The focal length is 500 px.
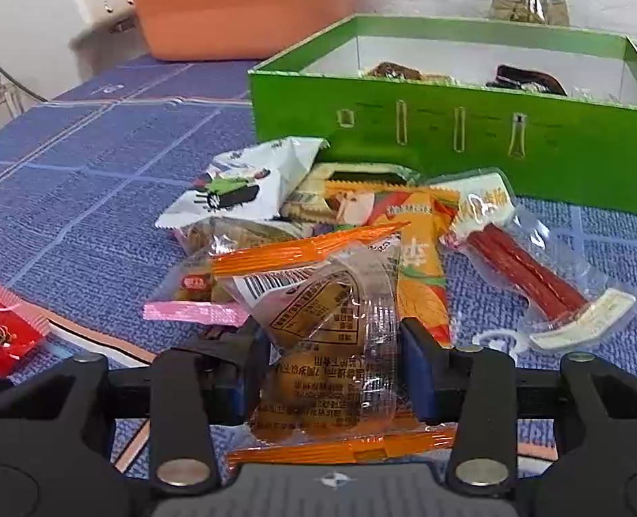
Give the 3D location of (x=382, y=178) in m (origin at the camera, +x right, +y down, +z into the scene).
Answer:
(0.040, -0.049, 0.310)

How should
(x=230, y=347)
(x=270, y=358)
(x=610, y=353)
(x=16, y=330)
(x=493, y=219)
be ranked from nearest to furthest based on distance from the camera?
(x=230, y=347)
(x=270, y=358)
(x=610, y=353)
(x=16, y=330)
(x=493, y=219)

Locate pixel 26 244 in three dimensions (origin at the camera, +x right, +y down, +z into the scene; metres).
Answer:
(-0.203, -0.005, 0.313)

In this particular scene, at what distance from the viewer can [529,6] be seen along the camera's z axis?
0.56 m

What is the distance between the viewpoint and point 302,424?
0.13m

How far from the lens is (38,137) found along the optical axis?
0.48 metres

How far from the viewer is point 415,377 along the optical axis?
108mm

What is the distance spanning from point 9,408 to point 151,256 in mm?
227

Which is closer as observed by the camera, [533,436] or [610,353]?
[533,436]

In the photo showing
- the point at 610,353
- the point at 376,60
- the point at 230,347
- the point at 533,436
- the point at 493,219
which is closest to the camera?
the point at 230,347

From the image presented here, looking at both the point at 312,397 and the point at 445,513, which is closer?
the point at 445,513

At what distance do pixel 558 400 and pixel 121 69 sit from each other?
0.76m

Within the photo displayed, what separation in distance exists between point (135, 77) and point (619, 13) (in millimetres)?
724

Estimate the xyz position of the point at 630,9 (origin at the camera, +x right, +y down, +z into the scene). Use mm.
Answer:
(475, -366, 594)

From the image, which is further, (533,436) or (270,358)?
(533,436)

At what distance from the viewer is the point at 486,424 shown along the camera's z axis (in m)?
0.07

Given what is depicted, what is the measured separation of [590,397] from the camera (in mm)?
72

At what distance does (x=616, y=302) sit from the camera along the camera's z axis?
0.21 meters

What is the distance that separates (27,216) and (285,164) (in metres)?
0.21

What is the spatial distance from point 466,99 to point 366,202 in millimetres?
92

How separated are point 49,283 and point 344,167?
0.659ft

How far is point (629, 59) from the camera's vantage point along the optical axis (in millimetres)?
366

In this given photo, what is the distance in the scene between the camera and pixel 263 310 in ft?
0.42
